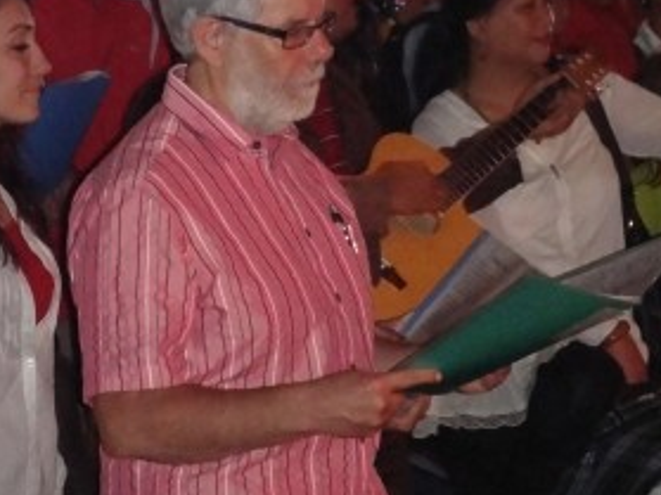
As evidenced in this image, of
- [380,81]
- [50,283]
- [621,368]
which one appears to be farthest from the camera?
[380,81]

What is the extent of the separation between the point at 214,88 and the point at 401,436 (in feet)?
4.72

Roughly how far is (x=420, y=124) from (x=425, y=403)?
2258mm

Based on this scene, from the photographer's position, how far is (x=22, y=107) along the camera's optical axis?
4599mm

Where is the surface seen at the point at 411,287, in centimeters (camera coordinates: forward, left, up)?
(545, -19, -10)

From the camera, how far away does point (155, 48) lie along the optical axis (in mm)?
6401

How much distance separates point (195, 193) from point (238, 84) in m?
0.21

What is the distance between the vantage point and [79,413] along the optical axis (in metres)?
5.36

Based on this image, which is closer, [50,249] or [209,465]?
[209,465]

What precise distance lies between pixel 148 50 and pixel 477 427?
157 cm

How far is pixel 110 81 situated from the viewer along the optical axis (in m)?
5.95

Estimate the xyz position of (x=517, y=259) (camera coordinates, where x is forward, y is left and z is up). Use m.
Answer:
(3.66, -0.30, -0.02)

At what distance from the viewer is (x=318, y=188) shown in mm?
4005

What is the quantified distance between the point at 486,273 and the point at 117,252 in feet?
2.01

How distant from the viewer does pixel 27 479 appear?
4.51 meters

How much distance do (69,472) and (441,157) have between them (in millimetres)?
1201

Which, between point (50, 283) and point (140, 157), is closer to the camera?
point (140, 157)

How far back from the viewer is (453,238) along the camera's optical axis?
5450 mm

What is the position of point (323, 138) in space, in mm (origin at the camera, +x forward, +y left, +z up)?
(5355, 17, 260)

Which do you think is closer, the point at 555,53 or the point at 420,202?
the point at 420,202

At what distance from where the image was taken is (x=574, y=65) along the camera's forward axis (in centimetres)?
570

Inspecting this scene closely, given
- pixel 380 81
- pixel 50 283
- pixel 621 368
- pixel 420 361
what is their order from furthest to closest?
pixel 380 81, pixel 621 368, pixel 50 283, pixel 420 361

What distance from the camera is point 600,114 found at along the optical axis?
234 inches
